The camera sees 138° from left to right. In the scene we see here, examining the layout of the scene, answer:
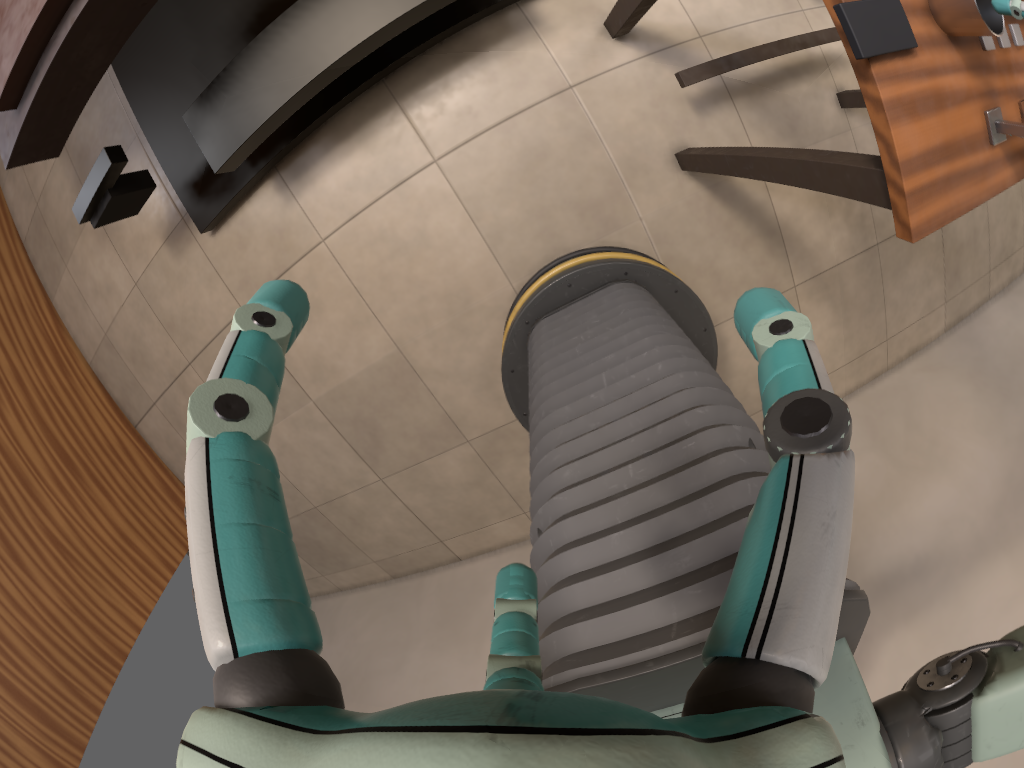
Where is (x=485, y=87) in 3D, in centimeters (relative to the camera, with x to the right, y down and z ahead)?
(-6.7, -74.8, 88.7)

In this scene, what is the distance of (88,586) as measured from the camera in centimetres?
95.2

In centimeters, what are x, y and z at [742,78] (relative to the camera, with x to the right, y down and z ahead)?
(62.6, -82.9, 81.9)

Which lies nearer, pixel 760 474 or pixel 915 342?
pixel 760 474

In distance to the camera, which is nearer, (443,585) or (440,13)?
(440,13)

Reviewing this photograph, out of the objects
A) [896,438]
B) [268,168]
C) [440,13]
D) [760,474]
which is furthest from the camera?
[896,438]

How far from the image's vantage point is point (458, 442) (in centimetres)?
142.9

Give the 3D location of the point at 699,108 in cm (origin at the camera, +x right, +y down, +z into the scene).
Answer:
(49.6, -72.9, 88.0)

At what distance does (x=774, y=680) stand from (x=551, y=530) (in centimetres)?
40.0

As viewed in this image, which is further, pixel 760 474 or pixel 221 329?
pixel 221 329

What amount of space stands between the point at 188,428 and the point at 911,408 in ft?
5.908

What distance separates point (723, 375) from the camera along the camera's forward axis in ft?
4.173

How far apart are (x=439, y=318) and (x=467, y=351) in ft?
0.431

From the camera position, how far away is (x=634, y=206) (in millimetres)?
1031

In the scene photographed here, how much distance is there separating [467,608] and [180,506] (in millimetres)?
1487

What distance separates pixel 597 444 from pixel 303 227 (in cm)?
105.2

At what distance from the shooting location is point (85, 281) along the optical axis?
44.00 inches

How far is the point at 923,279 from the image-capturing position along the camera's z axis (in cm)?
103.4

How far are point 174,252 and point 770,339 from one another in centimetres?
164.5

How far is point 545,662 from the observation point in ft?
1.034

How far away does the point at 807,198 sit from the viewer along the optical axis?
96.7 centimetres

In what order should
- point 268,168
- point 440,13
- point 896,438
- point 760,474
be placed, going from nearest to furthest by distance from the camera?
point 760,474
point 440,13
point 268,168
point 896,438

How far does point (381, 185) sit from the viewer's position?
3.339 ft
